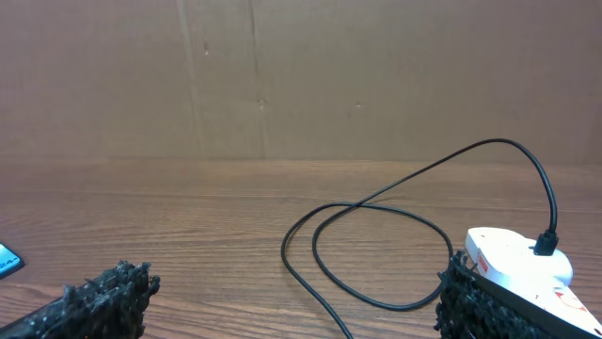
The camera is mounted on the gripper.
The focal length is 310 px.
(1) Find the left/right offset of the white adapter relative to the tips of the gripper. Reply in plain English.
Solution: From here, 20.1 centimeters to the right.
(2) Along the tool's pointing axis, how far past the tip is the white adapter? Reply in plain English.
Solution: Something like 12.6 centimeters.
